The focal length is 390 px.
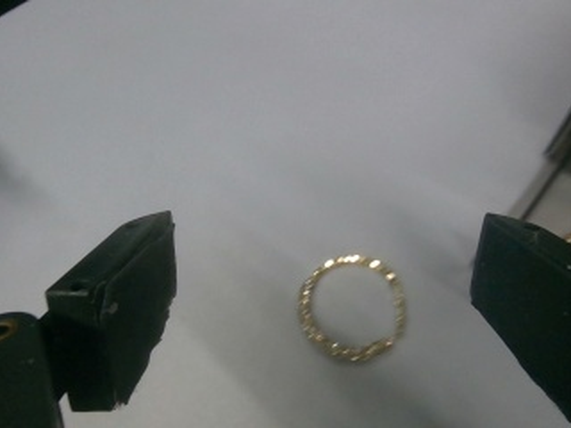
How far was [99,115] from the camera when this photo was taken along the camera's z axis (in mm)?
257

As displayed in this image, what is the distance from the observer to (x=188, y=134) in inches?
9.15

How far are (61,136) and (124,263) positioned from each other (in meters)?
0.224

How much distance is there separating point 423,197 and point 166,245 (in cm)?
13.2

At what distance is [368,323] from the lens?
155 millimetres

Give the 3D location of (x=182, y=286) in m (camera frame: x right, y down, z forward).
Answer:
(-0.047, 0.033, 0.178)

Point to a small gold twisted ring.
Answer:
[352, 309]

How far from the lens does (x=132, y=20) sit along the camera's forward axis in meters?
0.318

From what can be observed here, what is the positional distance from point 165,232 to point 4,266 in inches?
6.62

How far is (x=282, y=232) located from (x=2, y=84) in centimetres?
27.0

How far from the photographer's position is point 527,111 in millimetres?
197

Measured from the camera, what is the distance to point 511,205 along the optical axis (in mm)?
172

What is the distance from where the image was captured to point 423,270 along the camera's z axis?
0.535 ft

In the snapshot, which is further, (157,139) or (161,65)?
(161,65)

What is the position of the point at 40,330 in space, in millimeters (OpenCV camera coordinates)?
(-40, 19, 62)

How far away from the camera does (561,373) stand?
73 mm

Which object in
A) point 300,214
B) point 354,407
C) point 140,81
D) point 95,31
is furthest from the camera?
point 95,31

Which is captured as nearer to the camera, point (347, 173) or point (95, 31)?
point (347, 173)
